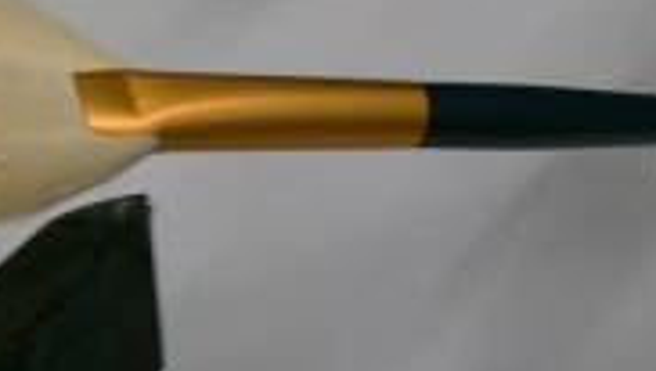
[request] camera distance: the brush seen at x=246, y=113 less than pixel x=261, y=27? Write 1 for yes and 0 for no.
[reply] 1
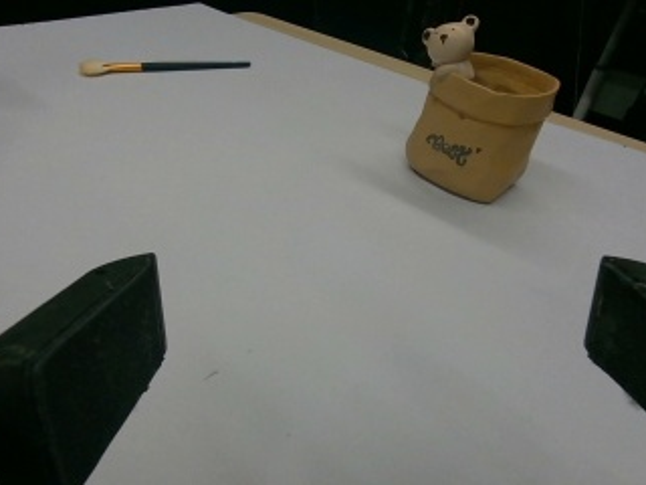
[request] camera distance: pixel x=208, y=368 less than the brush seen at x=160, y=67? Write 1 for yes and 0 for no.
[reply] 1
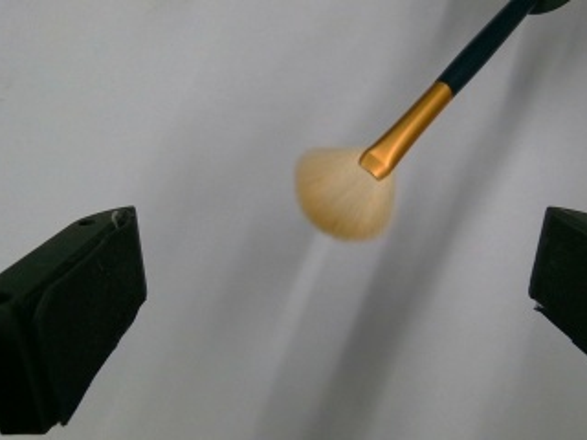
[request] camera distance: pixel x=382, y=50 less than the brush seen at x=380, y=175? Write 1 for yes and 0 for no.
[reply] 0
